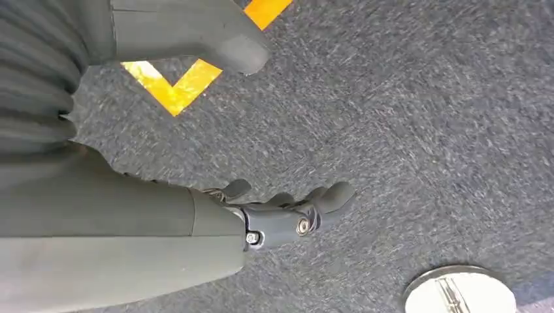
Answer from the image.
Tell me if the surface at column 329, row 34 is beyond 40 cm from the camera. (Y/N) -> Y
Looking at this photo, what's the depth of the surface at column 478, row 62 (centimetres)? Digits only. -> 61.1
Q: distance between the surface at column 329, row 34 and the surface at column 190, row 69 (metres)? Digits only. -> 0.325
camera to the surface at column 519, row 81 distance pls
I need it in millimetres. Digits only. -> 623
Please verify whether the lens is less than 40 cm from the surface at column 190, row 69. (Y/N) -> N
